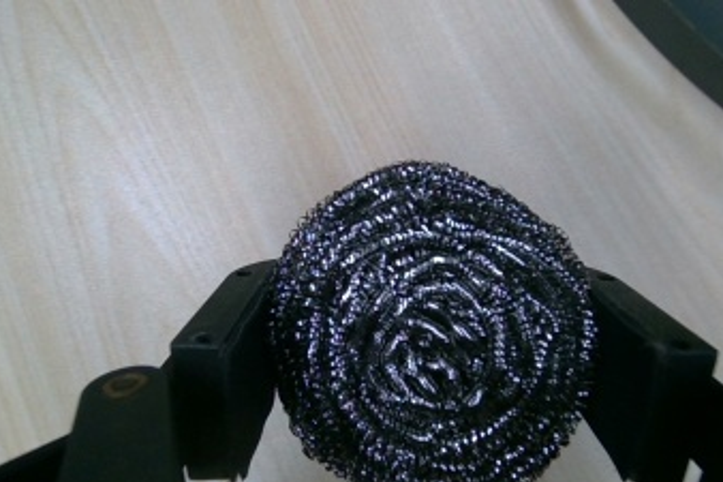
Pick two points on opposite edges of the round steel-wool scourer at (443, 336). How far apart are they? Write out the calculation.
Physical size ≈ 5.4 cm
Edge pixels: (272, 336), (593, 336)
Apparent size = 593 - 272 = 321 px
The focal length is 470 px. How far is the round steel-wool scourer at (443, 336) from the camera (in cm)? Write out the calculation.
Distance from the camera = focal length * physical size / apparent size = 470 * 5.4 / 321 = 7.9 cm
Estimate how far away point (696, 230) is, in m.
0.134
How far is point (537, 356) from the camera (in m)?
0.075
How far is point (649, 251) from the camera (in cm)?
13.4
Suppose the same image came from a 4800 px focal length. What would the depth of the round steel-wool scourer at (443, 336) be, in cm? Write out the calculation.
Distance from the camera = focal length * physical size / apparent size = 4800 * 5.4 / 321 = 80.7 cm
